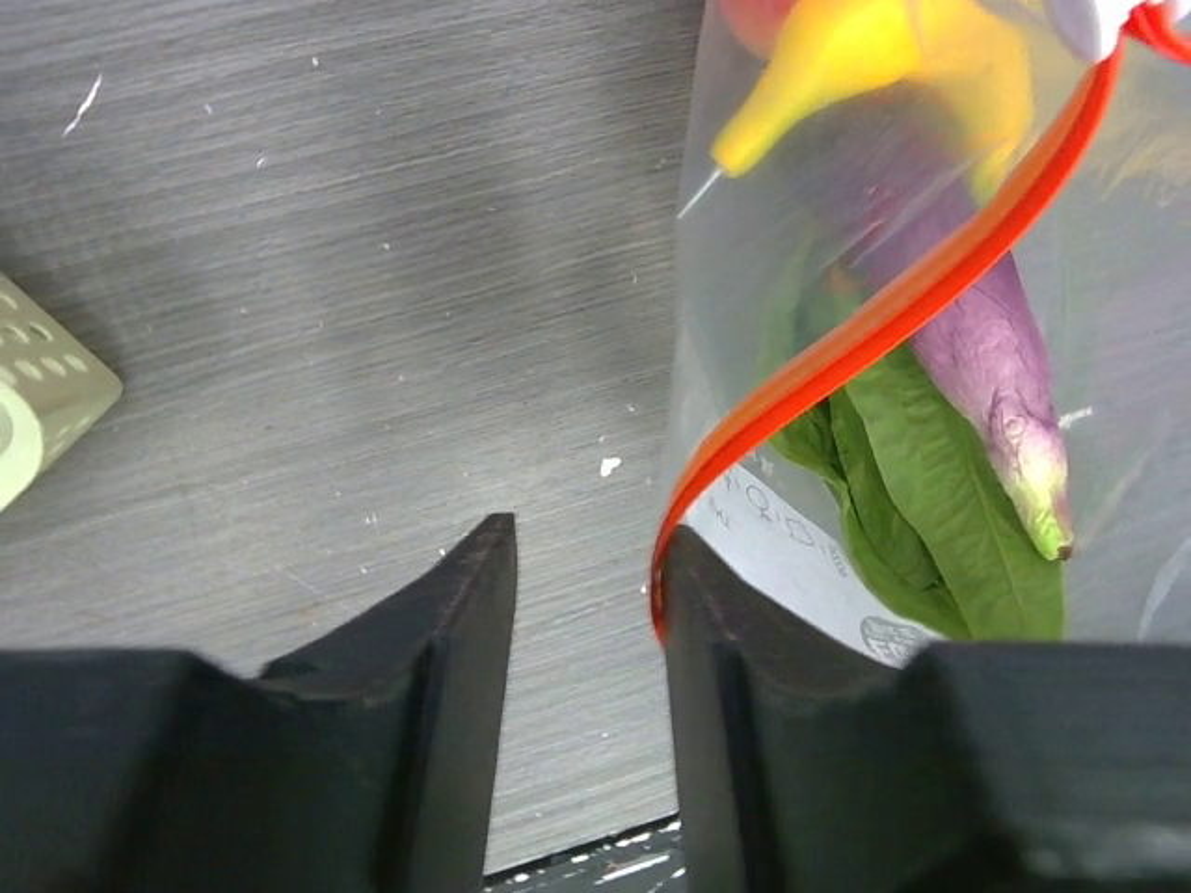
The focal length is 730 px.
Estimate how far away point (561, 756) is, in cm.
35.5
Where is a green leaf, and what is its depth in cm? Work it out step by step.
Position in the image: (936, 473)
Edges: (916, 530), (995, 482)
Size in pixels = √((995 − 916)² + (530 − 482)²) = 92 px
Physical size ≈ 2.5 cm
Distance = focal length × physical size / size in pixels = 730 × 2.5 / 92 = 19.8 cm
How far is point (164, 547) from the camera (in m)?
0.300
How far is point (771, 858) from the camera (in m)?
0.068
